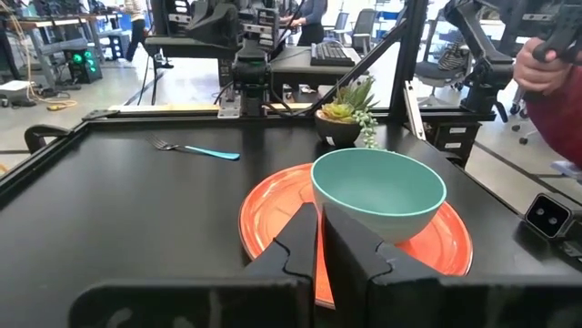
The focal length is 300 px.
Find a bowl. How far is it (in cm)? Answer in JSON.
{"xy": [385, 188], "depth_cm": 39.3}
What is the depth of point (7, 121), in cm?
285.1
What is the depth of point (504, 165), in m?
2.28
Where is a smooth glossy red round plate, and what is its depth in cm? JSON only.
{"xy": [441, 246], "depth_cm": 32.1}
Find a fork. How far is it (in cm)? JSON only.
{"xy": [162, 146], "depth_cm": 56.9}
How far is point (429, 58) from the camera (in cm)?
322.2
